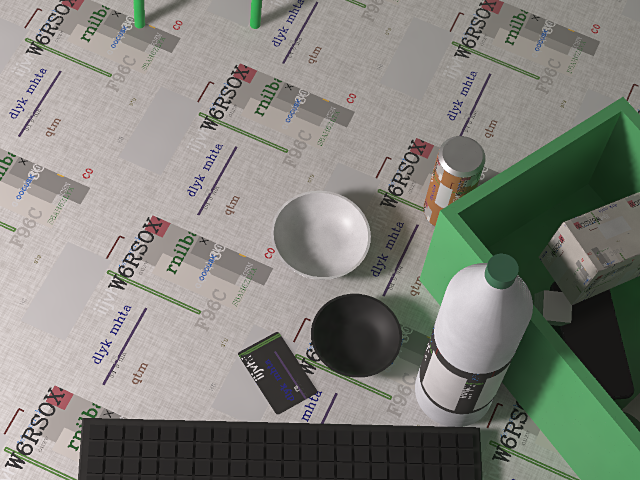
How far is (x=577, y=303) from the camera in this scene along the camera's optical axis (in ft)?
5.902

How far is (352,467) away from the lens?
68.03 inches

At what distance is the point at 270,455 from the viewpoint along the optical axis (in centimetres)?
172.4

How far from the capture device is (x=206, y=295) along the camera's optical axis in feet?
5.981

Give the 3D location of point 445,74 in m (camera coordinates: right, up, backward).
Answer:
(0.155, 0.205, -1.985)

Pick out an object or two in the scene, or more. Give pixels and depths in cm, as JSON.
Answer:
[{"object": "bottle", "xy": [473, 341], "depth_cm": 157.0}, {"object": "can", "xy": [453, 174], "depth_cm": 176.9}]

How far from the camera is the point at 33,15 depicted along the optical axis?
197.9cm

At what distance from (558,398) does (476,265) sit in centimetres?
20.3

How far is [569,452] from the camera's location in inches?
68.63

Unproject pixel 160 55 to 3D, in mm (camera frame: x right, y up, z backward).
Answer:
(-196, 226, -1966)

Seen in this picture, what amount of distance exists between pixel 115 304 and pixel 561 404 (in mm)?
509

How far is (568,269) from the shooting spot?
1.732 meters

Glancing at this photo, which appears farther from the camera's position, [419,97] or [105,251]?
[419,97]

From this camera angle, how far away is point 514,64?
1.999 metres

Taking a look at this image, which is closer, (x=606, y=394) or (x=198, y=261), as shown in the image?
(x=606, y=394)

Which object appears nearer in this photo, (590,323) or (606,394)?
(606,394)

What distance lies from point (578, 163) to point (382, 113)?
0.258 m

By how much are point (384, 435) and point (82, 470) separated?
1.071 feet
